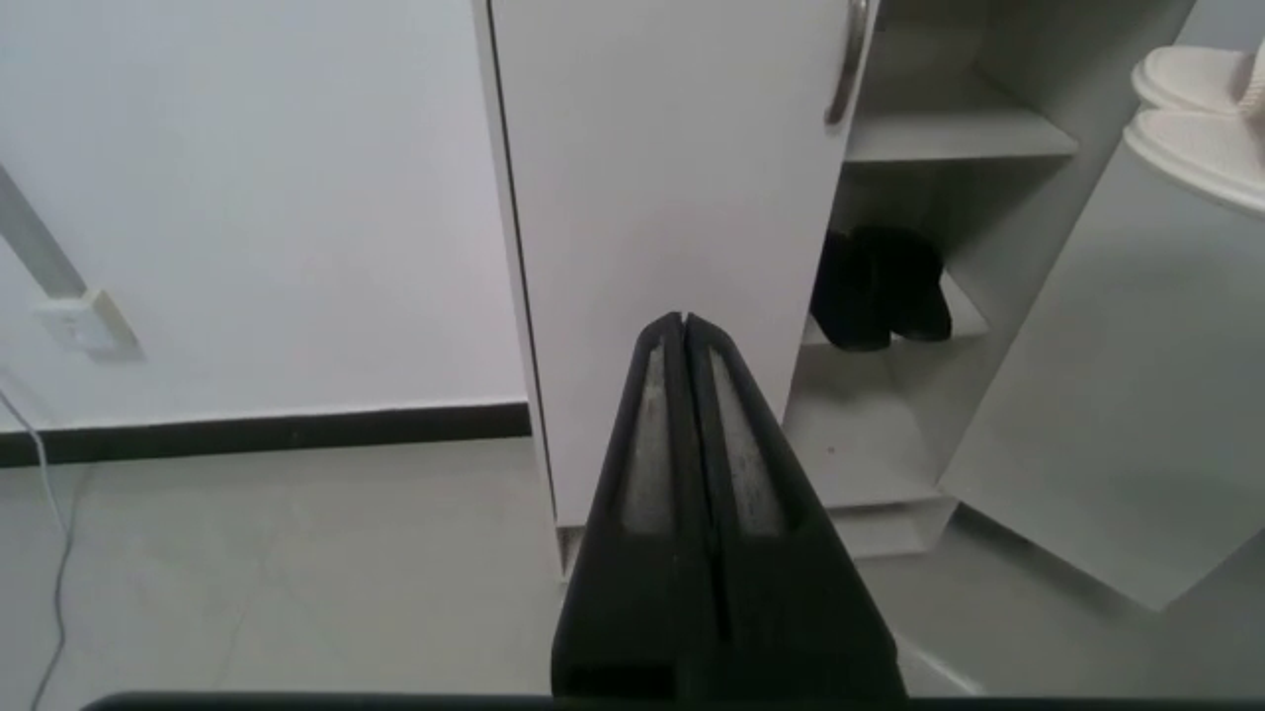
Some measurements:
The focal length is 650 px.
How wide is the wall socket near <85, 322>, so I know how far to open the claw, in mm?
79 mm
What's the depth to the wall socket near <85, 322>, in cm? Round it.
70 cm
